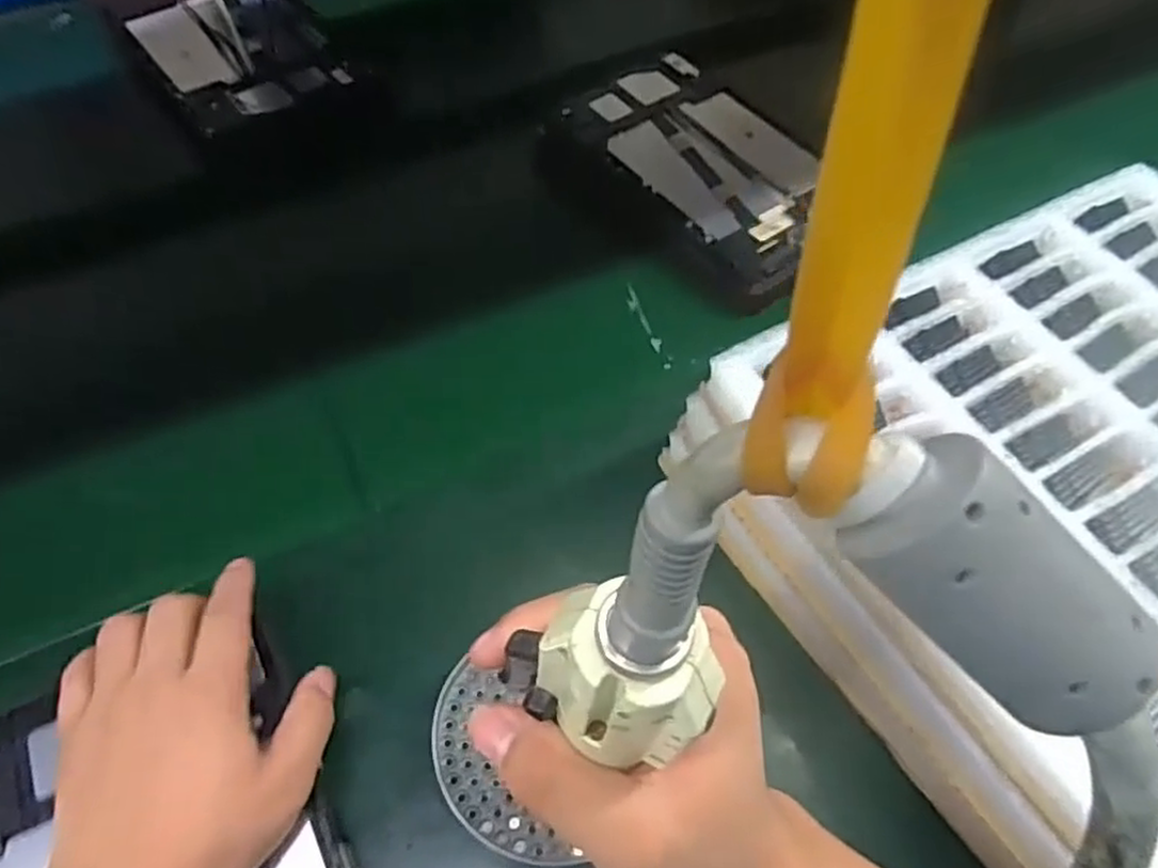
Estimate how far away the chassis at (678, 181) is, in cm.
58.6
